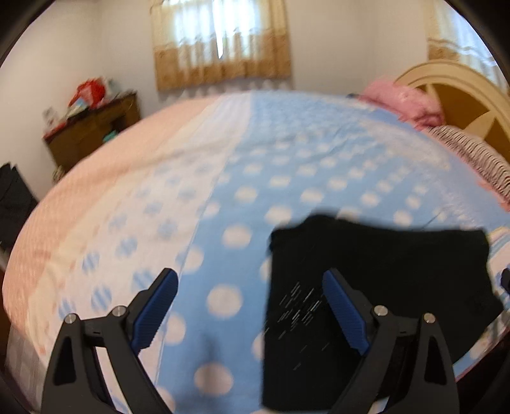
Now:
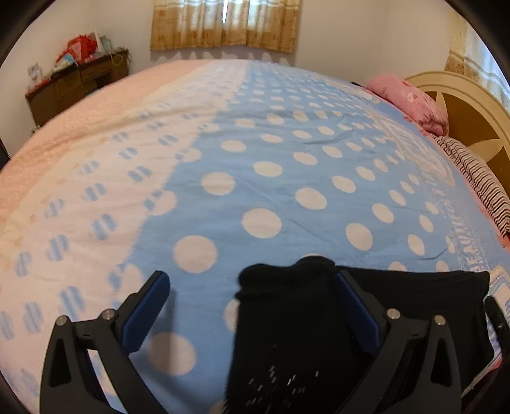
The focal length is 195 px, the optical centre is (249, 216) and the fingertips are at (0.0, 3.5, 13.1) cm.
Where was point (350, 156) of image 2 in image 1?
[343, 163]
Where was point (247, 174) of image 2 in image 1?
[265, 187]
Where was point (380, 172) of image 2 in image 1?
[369, 170]
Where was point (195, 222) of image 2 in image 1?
[235, 218]
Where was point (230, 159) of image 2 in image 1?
[251, 178]
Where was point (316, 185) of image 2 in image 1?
[315, 188]
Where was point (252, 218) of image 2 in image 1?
[272, 213]
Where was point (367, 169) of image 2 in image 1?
[358, 170]
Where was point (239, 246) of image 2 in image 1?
[266, 228]
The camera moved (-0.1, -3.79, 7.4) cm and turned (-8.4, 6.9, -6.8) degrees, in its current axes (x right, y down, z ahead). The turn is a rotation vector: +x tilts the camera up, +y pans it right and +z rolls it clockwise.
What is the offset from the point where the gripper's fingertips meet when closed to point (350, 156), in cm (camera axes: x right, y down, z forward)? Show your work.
Match in image 1: (343, 163)
Lens distortion: significant, but it mostly cancels in the depth
Without the rotation = (343, 163) rotated by (8.4, -6.9, 6.8) degrees = (326, 145)
Parallax in x = 326 - 350 = -24 px
Pixels from centre = 326 - 249 = 77 px
Depth = (focal length · move right - pixels from centre · move ahead) / parallax = (195 · (-0.1) - 77 · 7.4) / (-24) = (-19.5 - 569.8) / (-24) = -589.3 / (-24) = 24.6 cm
Right of the camera ≈ 14.6 cm
Down from the camera ≈ -8.7 cm
From the fingertips = (right, down, depth) - fingertips = (14.6, -8.7, 24.6) - (0.0, 3.5, 13.1) = (14.6, -12.2, 11.5) cm
Between the fingers? no
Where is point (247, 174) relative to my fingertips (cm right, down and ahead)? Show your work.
Match in image 1: (265, 187)
Lens distortion: small
Without the rotation = (265, 187) rotated by (8.4, -6.9, 6.8) degrees = (247, 158)
Parallax in y = 158 - 174 = -16 px
Pixels from centre = 158 - 216 = -58 px
Depth = (focal length · move down - pixels from centre · move ahead) / parallax = (195 · (-3.79) - (-58) · 7.4) / (-16) = (-739.05 - (-429.2)) / (-16) = -309.85 / (-16) = 19.4 cm
Right of the camera = (x - centre x) · depth / focal length = (247 - 249) · 19.4 / 195 = -0.2 cm
Down from the camera = (y - centre y) · depth / focal length = (174 - 216) · 19.4 / 195 = -4.2 cm
From the fingertips = (right, down, depth) - fingertips = (-0.2, -4.2, 19.4) - (0.0, 3.5, 13.1) = (-0.2, -7.7, 6.3) cm
Between the fingers? no
